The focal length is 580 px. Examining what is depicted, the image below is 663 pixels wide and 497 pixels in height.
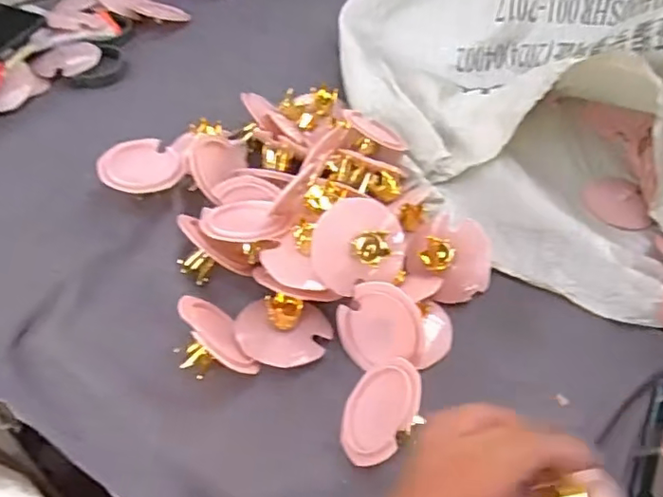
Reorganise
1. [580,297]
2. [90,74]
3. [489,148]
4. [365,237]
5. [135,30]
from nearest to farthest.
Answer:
[365,237], [580,297], [489,148], [90,74], [135,30]

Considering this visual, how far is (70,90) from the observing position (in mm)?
669

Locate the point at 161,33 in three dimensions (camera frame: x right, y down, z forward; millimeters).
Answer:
(-223, -283, 770)

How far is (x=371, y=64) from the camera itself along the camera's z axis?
27.77 inches

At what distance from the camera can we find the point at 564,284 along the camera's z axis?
52.6 centimetres

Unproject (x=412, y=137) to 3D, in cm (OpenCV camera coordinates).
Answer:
(9.1, -12.6, 64.5)

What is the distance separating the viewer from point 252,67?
2.537 ft

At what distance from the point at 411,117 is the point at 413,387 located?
0.358m

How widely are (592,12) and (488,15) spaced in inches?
4.92

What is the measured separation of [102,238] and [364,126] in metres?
0.279

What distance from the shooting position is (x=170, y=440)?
43.9 centimetres

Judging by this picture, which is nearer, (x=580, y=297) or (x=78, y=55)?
(x=580, y=297)

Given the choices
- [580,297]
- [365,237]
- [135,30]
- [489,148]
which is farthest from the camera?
[135,30]

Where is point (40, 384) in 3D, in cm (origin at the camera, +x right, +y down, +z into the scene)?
(-22.7, 10.7, 46.3)

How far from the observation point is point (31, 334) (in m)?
0.464

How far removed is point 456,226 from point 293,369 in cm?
18.8

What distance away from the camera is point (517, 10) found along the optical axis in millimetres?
714

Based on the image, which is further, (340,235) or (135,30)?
(135,30)

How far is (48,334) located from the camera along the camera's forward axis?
0.461 meters

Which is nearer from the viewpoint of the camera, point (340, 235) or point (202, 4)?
point (340, 235)

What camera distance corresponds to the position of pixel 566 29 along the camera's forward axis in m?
0.691

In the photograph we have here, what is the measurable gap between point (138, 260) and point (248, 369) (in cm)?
15.6

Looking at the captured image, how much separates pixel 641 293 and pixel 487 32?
1.307ft
